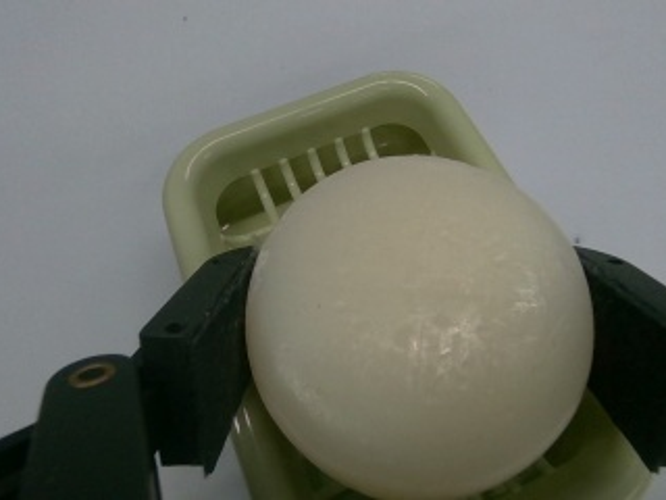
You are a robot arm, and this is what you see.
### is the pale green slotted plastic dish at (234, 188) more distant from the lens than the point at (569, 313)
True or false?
true

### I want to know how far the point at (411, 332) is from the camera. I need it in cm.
7.0 centimetres

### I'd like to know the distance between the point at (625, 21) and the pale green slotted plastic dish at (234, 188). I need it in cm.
16.7 centimetres

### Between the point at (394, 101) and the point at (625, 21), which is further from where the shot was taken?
the point at (625, 21)

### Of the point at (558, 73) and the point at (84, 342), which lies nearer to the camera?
the point at (84, 342)

